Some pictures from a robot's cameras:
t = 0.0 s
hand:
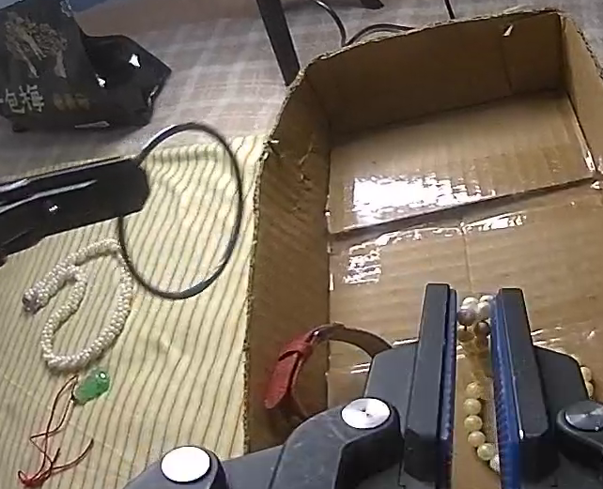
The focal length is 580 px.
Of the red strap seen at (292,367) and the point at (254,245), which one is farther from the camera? point at (254,245)
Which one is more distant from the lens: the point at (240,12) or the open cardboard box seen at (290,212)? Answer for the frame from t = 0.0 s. point at (240,12)
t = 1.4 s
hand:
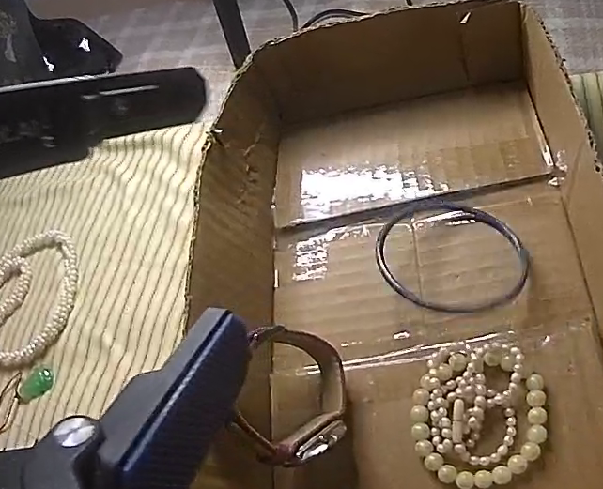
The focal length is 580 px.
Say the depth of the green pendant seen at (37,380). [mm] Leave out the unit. 333
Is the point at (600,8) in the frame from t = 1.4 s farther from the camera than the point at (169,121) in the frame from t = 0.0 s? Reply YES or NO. NO
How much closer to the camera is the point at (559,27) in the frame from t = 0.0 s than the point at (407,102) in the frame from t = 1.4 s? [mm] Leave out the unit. 51
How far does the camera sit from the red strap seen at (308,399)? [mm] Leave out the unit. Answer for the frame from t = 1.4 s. 263
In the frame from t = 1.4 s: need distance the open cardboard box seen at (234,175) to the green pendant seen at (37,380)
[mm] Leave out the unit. 185
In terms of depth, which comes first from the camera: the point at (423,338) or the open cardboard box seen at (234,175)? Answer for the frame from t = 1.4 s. point at (423,338)
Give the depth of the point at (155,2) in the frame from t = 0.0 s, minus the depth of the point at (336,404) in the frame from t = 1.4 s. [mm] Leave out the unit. 385
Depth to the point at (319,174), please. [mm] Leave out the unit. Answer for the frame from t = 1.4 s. 327
